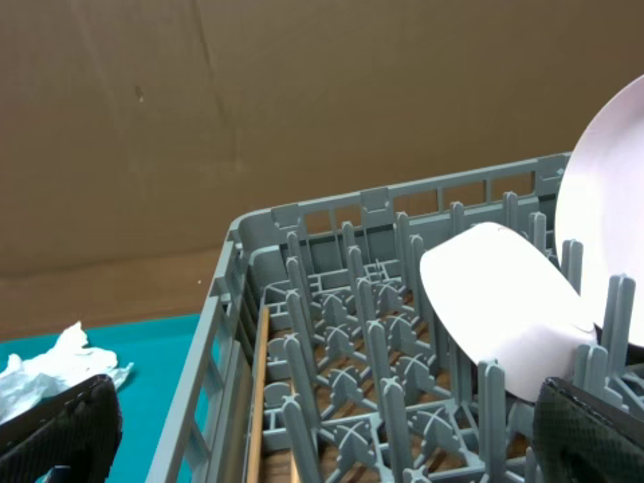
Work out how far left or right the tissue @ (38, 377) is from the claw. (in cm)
left 24.4
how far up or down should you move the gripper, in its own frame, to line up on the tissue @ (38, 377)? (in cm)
down 18.6
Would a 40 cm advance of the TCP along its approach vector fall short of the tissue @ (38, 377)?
no
